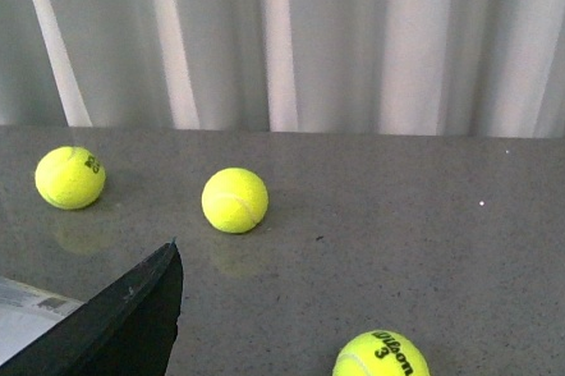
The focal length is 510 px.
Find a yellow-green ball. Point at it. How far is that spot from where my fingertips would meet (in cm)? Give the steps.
Where the fingertips would meet: at (384, 261), depth ≈ 10.0 cm
Yellow-green ball: at (69, 175), depth ≈ 53.7 cm
Forward = object depth − fingertip depth = 53.7 − 10.0 = 43.7 cm
Right of the fingertips ≈ -30.0 cm
Down from the fingertips ≈ 0.8 cm
Distance = √(forward² + right² + down²) = √(43.7² + (-30.0)² + 0.8²) = 53.0 cm
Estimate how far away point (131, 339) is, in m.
0.080
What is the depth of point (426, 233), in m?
0.540
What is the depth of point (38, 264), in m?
0.488
